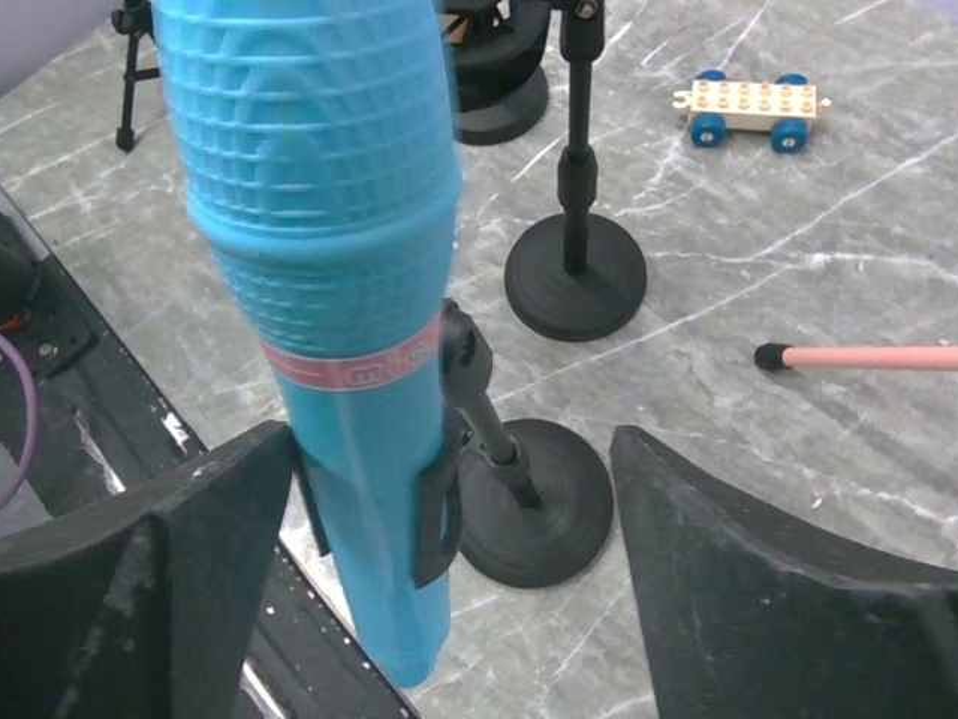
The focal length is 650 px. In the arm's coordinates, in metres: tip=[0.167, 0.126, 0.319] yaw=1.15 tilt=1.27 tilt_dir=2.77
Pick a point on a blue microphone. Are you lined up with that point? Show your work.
Blue microphone: pixel (306, 81)
Going straight down, the gripper lands at: (449, 438)
Gap right in the image ~ 0.001 m
Gap up in the image ~ 0.018 m
Image right, in the arm's axes = (cos(yaw), sin(yaw)) = (cos(1.15), sin(1.15)) = (0.408, 0.913)
Image up, in the arm's axes = (-sin(yaw), cos(yaw)) = (-0.913, 0.408)
Move = gap right * image right + gap up * image up = 0.001 * (0.408, 0.913) + 0.018 * (-0.913, 0.408) = (-0.016, 0.008) m
New position = tip + move = (0.167, 0.126) + (-0.016, 0.008) = (0.151, 0.134) m
Distance to move = sqrt((-0.016)**2 + 0.008**2) = 0.018 m
Lined up (within 0.02 m)? 0.018 < 0.02, so yes
